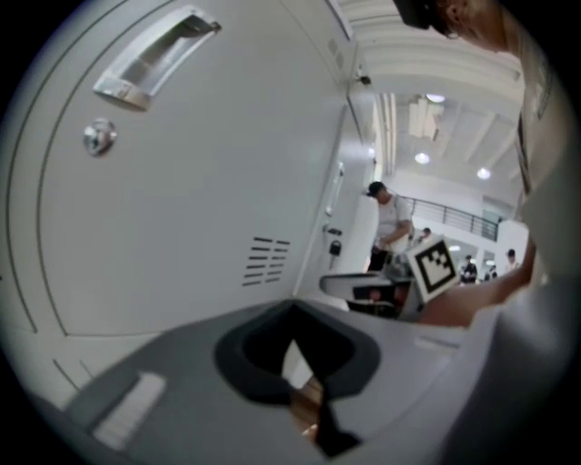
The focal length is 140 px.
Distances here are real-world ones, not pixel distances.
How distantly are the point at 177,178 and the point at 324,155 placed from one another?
21.1cm

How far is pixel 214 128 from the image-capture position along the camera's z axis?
0.080 m

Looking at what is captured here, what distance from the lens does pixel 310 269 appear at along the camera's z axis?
0.271 m

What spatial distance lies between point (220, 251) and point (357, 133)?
1.420 feet

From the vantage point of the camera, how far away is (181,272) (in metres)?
0.090

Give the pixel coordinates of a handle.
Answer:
[155,59]

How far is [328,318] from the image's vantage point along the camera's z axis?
0.241 feet

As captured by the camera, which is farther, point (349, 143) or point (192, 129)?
point (349, 143)

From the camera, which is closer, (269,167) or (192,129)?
(192,129)

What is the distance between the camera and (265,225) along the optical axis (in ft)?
0.496

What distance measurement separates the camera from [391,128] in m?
2.968

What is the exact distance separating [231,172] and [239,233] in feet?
0.187

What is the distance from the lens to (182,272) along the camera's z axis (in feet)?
0.299

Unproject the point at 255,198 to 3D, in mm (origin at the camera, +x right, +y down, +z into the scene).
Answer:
(-35, -36, 131)

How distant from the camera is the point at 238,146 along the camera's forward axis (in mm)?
100

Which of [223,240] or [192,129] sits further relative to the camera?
[223,240]

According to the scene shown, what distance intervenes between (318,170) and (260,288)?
196 mm

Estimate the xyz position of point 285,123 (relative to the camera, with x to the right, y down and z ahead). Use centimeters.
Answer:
(-0.6, -12.5, 12.8)

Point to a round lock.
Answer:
(98, 137)
